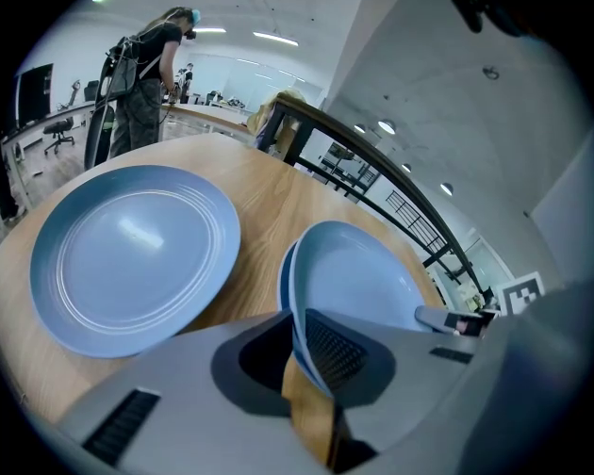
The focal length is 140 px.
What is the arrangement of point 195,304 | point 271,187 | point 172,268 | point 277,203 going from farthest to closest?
point 271,187, point 277,203, point 172,268, point 195,304

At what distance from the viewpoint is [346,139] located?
54.7 centimetres

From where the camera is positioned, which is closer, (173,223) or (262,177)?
(173,223)

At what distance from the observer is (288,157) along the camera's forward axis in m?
0.647

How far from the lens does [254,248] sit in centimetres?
19.1

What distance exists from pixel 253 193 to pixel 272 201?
0.045 m

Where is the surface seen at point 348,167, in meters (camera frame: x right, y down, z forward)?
(2.459, -3.377, 6.214)

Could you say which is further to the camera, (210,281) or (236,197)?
(236,197)

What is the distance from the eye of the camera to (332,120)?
0.506m

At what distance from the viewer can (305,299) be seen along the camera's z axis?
0.462 ft

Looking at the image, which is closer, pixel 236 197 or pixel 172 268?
pixel 172 268

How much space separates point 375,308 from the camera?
0.570ft

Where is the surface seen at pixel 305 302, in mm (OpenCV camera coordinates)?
(9, 67, 139)

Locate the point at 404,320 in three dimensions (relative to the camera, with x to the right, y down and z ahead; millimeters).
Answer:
(161, 125, 165)

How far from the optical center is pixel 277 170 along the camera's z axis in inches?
17.60

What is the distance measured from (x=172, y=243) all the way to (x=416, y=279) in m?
0.653

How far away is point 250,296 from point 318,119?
0.693 m

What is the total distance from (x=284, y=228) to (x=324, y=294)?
139mm

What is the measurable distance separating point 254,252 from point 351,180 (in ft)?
24.626

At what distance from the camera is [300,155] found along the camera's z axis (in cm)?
64.9

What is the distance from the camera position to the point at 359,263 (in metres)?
0.210

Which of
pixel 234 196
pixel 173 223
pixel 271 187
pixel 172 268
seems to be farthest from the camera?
pixel 271 187

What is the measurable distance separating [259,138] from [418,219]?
675.8 cm
